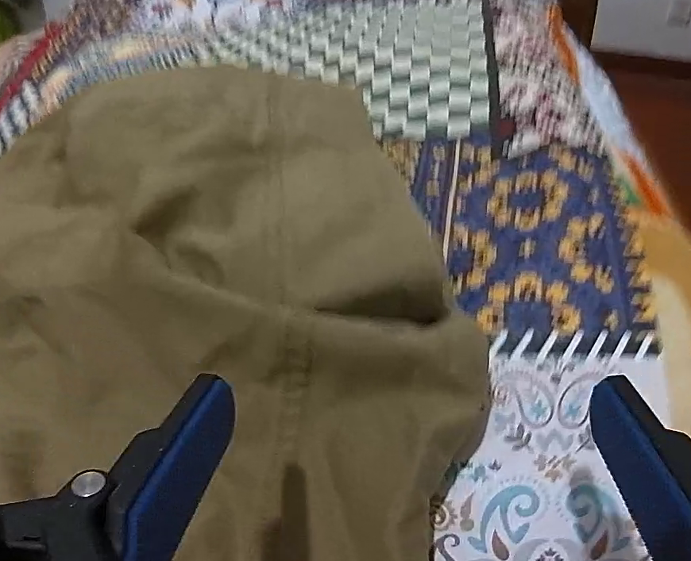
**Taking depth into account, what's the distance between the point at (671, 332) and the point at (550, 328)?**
54 mm.

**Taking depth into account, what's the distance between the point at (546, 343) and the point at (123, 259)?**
170 mm.

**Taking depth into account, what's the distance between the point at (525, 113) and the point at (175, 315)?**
233 mm.

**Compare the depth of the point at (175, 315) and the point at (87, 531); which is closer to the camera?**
The point at (87, 531).

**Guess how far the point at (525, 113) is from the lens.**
276 mm.

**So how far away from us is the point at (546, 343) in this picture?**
183 mm.

